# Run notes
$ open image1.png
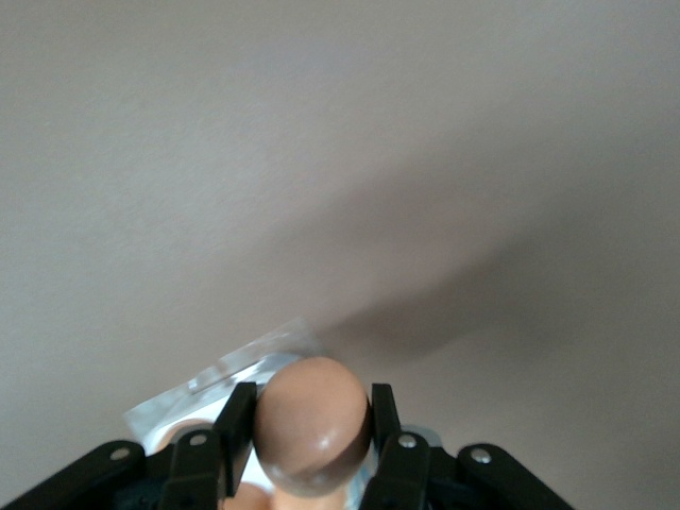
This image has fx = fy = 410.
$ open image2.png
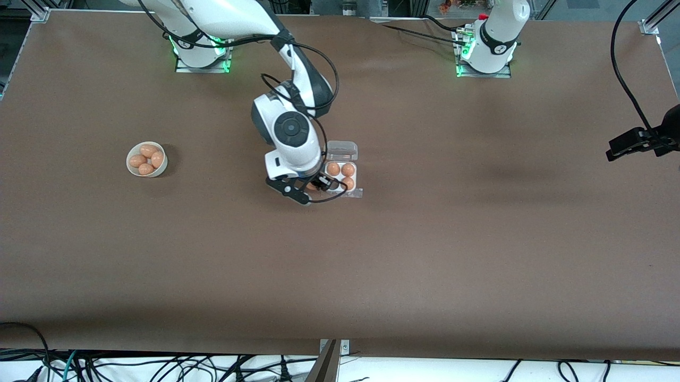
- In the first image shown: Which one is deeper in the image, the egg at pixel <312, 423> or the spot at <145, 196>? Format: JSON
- {"answer": "spot at <145, 196>"}
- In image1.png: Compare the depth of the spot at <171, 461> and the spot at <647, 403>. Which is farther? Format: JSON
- {"answer": "spot at <647, 403>"}
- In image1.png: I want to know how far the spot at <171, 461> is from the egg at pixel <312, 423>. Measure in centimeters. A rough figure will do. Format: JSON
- {"answer_cm": 4}
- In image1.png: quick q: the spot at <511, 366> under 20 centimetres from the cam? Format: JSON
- {"answer": false}
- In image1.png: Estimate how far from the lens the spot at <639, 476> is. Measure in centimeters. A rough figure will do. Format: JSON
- {"answer_cm": 26}
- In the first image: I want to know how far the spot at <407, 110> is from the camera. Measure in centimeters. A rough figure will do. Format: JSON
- {"answer_cm": 23}
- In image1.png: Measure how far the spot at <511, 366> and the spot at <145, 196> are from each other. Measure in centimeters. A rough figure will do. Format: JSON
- {"answer_cm": 24}
